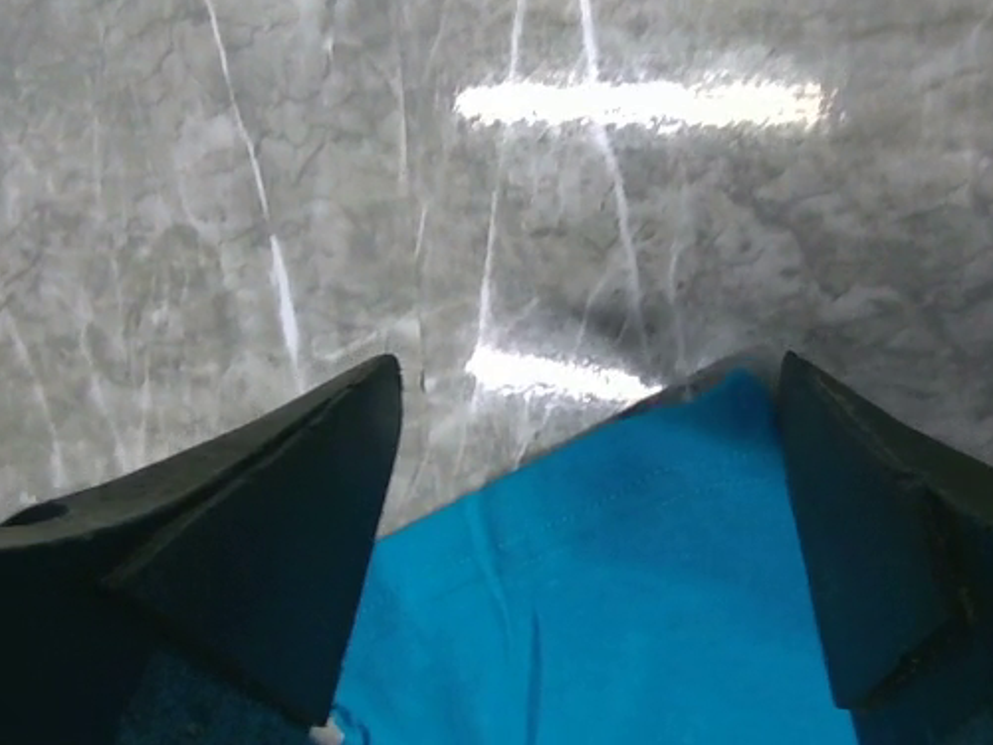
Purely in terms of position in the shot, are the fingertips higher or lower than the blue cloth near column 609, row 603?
higher
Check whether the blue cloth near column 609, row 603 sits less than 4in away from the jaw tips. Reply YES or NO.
YES
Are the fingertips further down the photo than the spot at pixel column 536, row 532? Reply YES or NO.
NO
